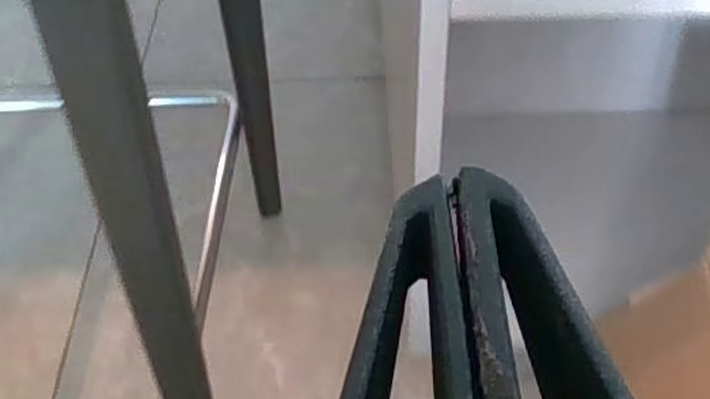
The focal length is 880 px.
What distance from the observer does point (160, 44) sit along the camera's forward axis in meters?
1.351

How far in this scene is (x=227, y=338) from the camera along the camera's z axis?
3.020 ft

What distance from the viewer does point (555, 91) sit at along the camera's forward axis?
97.4cm

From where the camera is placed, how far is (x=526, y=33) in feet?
3.034

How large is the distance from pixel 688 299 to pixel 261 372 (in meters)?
0.427

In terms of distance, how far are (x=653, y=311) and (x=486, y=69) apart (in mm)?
364

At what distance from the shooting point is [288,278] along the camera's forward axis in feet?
3.219

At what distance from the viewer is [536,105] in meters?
0.985

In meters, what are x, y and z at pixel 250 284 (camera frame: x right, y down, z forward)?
(-0.114, 0.095, 0.975)

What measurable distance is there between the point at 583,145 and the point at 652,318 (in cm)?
30.3

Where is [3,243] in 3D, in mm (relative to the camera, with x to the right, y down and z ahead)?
(-407, 53, 1034)

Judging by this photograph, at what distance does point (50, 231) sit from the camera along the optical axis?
3.438 feet

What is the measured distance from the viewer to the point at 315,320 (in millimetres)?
933

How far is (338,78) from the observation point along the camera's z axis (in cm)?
126.2

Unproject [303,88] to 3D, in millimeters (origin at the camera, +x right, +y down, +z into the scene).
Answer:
(-70, -154, 1247)

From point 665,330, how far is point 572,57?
37.5 cm
